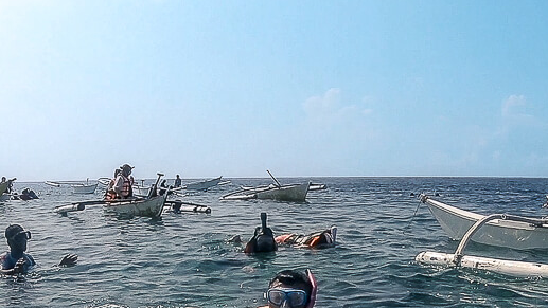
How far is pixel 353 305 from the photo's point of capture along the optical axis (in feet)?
31.6

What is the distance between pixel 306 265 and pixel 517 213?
2082 centimetres

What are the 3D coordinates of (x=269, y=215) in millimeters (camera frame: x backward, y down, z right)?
(-30706, 3468, -216)

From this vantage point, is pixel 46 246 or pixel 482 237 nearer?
pixel 482 237

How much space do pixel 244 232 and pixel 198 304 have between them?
11.9 meters

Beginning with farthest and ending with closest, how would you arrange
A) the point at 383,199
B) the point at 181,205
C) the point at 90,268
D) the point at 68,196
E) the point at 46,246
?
the point at 68,196 > the point at 383,199 > the point at 181,205 > the point at 46,246 > the point at 90,268

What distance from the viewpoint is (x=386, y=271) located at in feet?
41.5

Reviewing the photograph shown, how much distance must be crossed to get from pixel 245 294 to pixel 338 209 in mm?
25265

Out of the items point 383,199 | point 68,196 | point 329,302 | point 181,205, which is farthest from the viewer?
point 68,196

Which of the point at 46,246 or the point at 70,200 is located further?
the point at 70,200

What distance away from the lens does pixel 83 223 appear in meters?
26.7

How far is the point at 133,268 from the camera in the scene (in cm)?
1399

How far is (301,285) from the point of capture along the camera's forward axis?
5.71 metres

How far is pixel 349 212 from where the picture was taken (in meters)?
32.6

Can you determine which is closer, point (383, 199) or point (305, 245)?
point (305, 245)

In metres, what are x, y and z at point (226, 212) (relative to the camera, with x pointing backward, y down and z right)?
(-33.42, 3.58, -2.84)

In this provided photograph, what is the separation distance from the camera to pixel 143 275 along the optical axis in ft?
42.6

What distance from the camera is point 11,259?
13314 mm

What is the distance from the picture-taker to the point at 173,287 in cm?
1160

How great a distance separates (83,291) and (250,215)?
64.9 ft

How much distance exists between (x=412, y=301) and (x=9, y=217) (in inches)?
1121

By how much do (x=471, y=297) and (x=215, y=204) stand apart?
32.5 metres

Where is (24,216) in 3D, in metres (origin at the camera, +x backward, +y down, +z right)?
(-32.99, 3.76, -14.58)
